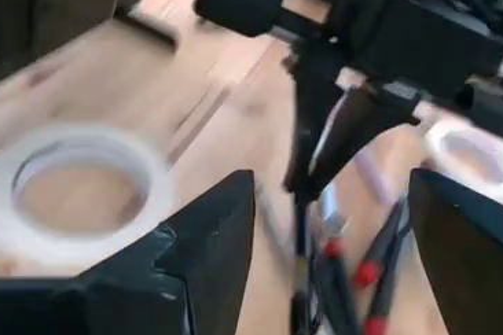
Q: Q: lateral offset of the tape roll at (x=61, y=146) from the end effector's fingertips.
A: It comes to 171 mm to the left.
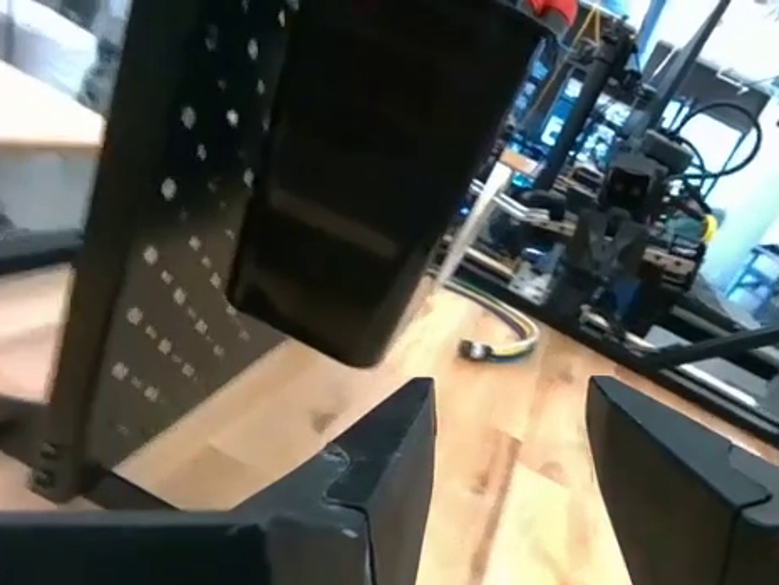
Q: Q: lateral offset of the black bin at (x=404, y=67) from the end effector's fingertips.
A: It comes to 29 mm to the left.
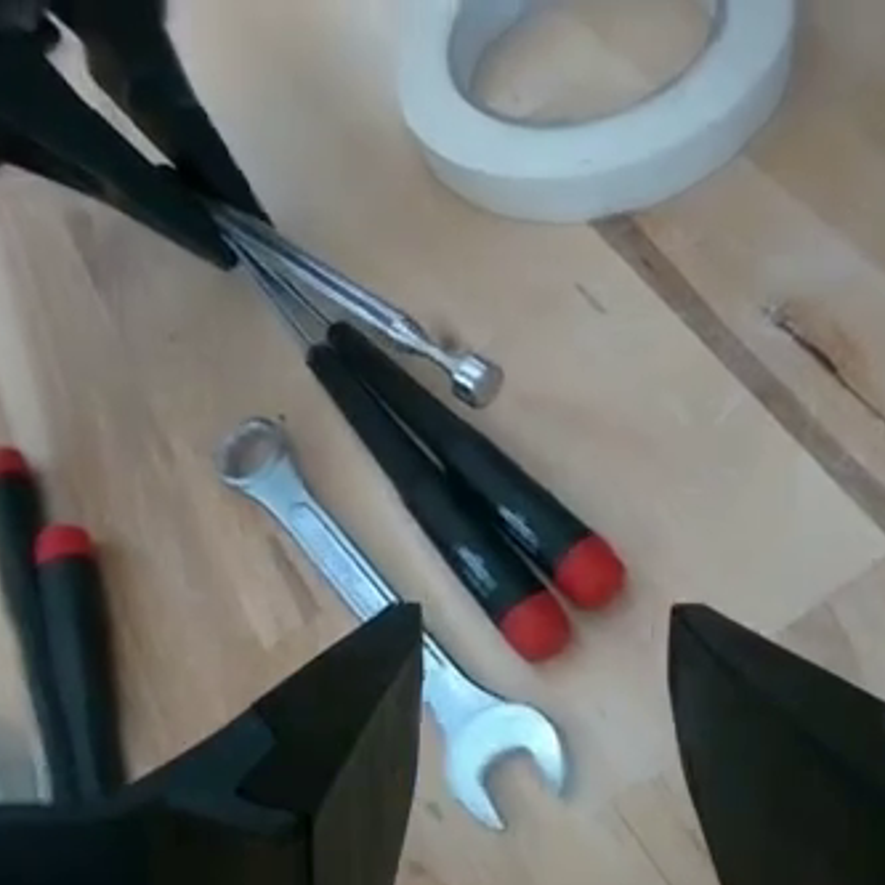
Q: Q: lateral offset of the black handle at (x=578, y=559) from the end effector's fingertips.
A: It comes to 14 mm to the right.
